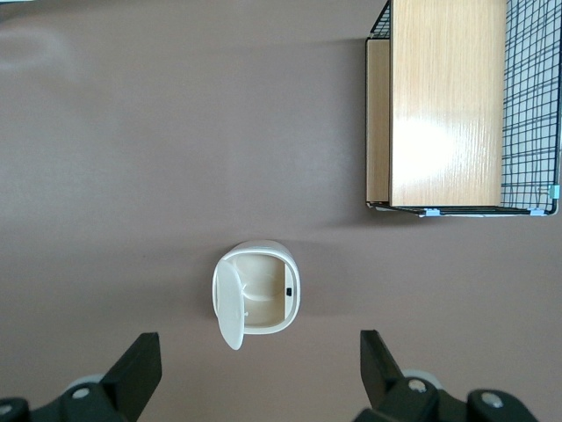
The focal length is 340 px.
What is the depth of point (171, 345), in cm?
65.5
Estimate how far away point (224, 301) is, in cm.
50.9
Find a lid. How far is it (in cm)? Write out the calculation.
Position in the image: (229, 285)
Edges: (228, 262), (232, 347)
Apparent span = sqrt((232 - 228)**2 + (347 - 262)**2) = 85 px
True span ~ 12.1 cm
Depth = focal length * true span / apparent span = 340 * 12.1 / 85 = 48.4 cm
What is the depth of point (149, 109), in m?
0.629
